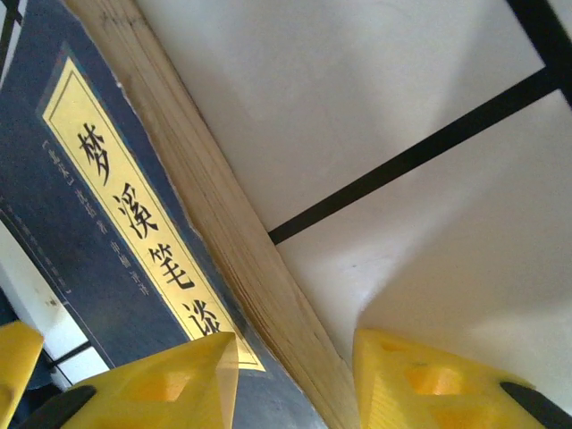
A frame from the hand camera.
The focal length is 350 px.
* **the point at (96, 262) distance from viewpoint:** 13.2 centimeters
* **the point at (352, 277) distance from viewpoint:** 8.7 centimeters
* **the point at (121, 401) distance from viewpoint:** 6.0 centimeters
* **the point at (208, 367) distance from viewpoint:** 7.0 centimeters
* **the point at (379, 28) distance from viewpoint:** 6.1 centimeters
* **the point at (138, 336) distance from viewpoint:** 14.0 centimeters
